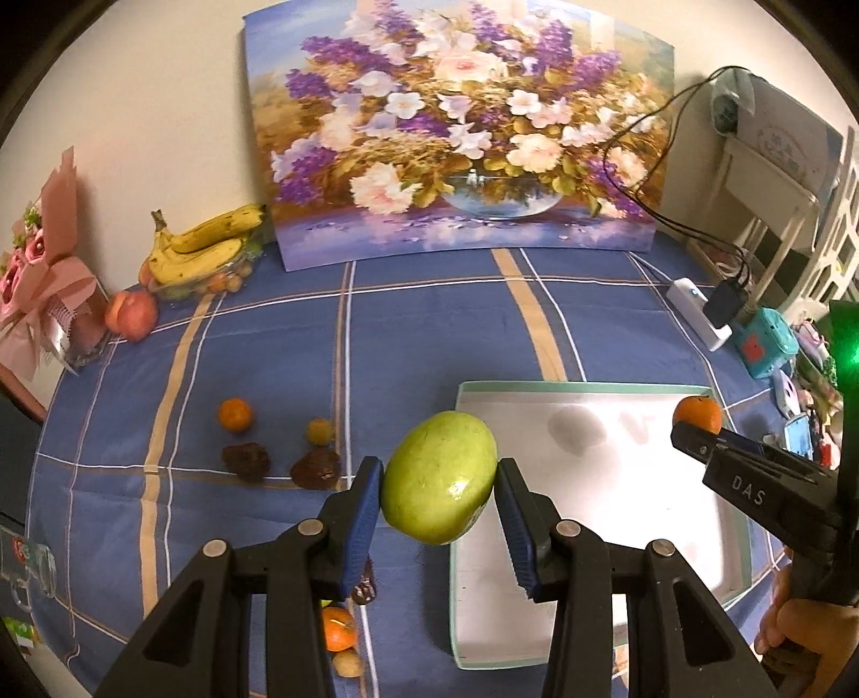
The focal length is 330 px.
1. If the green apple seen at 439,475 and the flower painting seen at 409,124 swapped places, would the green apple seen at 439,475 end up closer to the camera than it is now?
No
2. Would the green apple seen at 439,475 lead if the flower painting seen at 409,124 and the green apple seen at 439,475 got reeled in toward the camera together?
Yes
